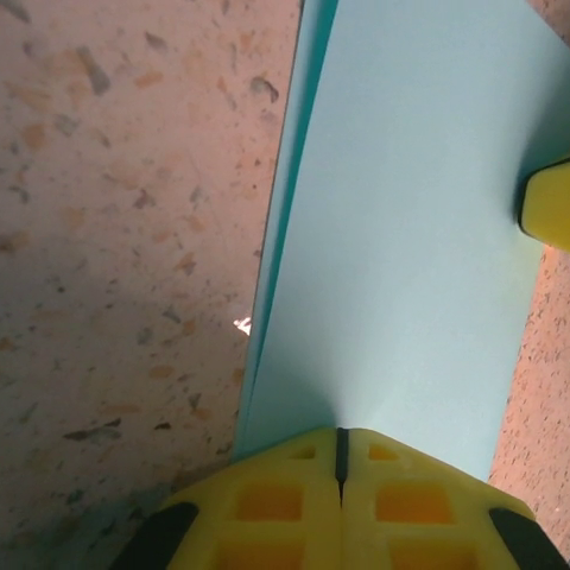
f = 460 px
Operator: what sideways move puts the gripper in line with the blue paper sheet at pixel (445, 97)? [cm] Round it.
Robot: 2 centimeters to the right
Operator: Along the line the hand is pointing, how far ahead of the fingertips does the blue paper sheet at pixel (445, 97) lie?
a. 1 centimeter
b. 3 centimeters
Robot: b. 3 centimeters
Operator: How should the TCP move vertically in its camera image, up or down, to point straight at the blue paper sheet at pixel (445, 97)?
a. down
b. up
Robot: b. up
